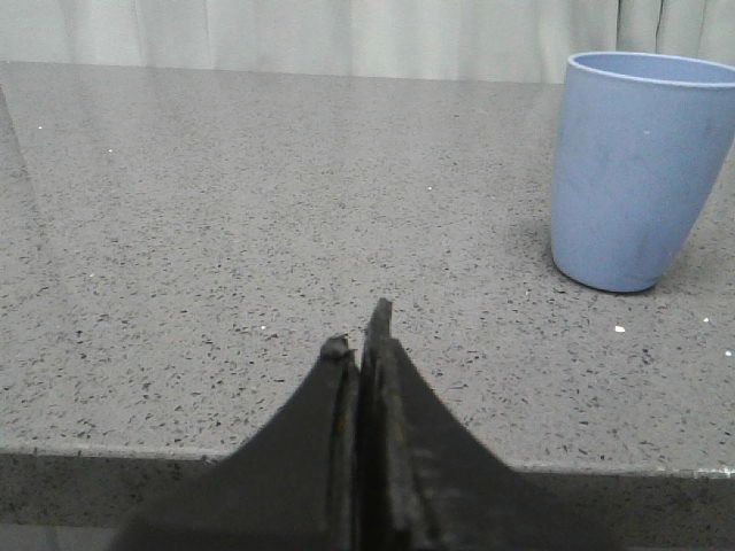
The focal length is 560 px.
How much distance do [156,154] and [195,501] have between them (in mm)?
427

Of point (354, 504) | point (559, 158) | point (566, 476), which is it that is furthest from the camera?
point (559, 158)

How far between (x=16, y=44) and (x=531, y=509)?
0.884 meters

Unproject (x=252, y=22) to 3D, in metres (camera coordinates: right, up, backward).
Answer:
(-0.147, 0.287, -0.715)

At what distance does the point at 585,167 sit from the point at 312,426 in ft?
0.714

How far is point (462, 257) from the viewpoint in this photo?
31.2 centimetres

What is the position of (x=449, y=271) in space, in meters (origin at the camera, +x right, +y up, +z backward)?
(0.043, -0.011, -0.298)

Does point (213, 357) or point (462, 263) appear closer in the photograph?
point (213, 357)

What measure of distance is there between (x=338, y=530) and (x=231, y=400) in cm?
15.1

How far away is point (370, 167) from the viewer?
0.438m

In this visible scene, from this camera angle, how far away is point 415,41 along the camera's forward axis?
73.1cm

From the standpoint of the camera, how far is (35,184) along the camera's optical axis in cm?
38.4

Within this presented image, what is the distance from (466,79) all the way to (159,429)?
66.0 cm

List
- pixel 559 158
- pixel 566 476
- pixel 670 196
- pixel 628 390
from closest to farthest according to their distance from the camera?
pixel 566 476 < pixel 628 390 < pixel 670 196 < pixel 559 158

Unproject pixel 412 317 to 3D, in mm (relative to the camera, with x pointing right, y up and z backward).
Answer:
(20, -31, -259)

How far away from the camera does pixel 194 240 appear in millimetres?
319

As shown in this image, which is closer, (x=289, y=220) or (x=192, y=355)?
(x=192, y=355)

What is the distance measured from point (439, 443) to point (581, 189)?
0.216 metres

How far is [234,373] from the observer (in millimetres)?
221

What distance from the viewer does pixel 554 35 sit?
2.390 ft

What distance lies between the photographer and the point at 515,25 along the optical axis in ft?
2.362

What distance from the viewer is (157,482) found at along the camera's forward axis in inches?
7.40

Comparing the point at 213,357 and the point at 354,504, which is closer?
the point at 354,504
